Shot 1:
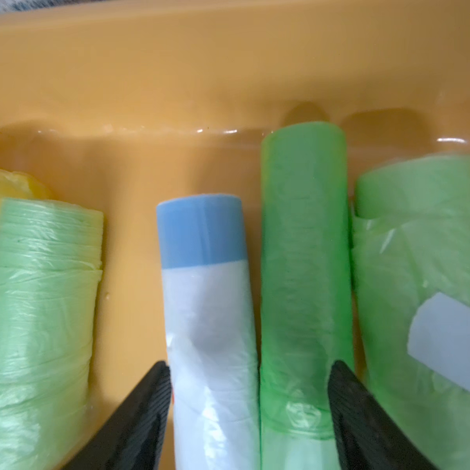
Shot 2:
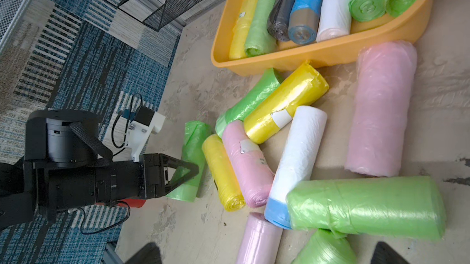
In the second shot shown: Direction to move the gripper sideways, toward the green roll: right.
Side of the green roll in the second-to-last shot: right.
